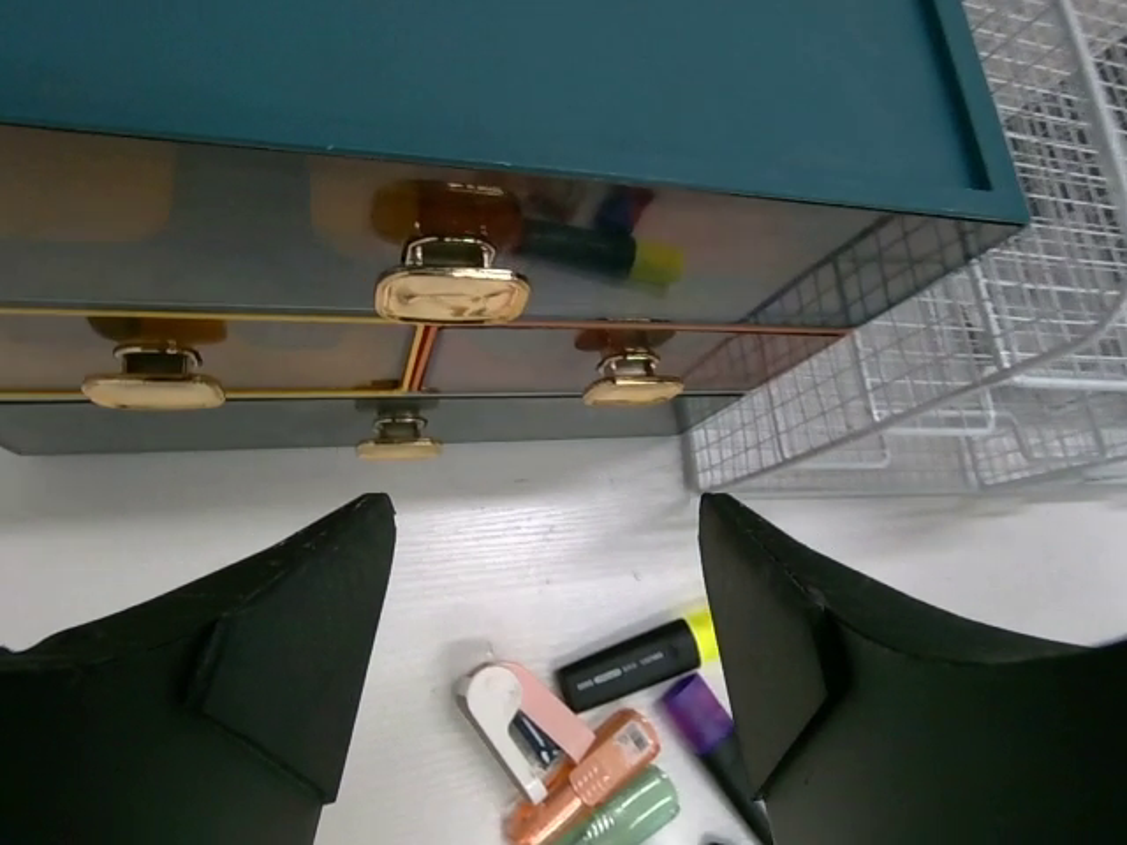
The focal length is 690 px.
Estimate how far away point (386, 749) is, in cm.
31.7
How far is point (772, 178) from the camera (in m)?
0.170
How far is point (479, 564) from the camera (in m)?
0.354
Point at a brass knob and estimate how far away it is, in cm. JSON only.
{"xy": [448, 280], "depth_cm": 16.6}
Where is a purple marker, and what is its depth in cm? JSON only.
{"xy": [701, 720], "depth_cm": 35.1}
